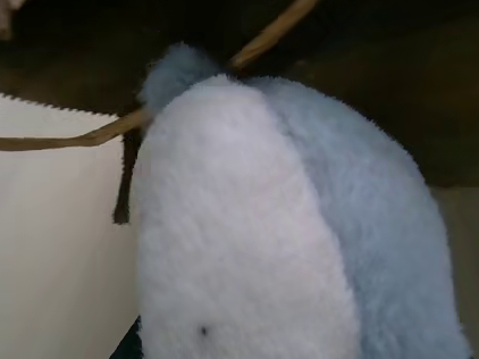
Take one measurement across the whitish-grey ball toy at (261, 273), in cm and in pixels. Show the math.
Real size ≈ 4.4 cm
Endpoints: (137, 273), (452, 273)
Size in pixels = 452 − 137 = 315 px
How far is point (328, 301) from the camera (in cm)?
5.5
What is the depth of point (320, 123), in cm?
6.3
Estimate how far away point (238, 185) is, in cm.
5.8
